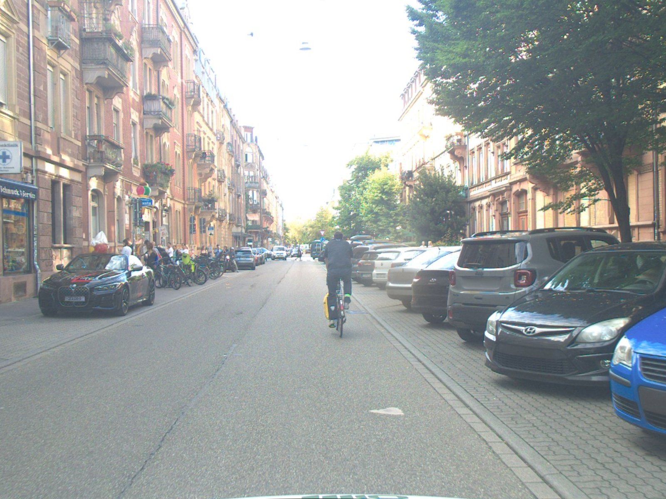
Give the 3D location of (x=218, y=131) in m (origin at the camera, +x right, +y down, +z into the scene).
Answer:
(-11.11, -10.89, 64.83)

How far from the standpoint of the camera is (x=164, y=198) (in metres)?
36.6

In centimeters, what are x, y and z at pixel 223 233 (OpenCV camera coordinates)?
(-1096, -149, 6705)

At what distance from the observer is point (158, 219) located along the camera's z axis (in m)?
37.7

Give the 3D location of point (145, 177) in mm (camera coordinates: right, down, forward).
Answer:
(-9692, -3558, 34555)

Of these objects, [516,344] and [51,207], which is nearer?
[516,344]

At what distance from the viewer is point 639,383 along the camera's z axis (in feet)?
15.6

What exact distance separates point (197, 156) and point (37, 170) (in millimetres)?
28626

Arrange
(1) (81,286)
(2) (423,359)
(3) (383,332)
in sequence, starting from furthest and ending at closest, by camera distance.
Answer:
(1) (81,286)
(3) (383,332)
(2) (423,359)

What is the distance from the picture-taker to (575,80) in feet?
42.4

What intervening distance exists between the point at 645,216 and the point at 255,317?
1514 centimetres

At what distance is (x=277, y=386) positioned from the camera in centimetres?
757

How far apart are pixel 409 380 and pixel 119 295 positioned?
8.99 m

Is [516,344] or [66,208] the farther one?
[66,208]

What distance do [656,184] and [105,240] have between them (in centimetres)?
1916

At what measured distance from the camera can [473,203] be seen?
4740cm

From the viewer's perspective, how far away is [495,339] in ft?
23.7

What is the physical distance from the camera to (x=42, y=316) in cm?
1490

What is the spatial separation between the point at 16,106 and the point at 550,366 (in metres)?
17.2

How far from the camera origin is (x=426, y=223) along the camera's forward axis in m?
46.5

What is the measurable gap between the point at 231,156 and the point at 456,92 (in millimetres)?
58519

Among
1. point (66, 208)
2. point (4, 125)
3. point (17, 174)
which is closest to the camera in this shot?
point (17, 174)

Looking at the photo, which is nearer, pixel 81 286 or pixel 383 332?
pixel 383 332
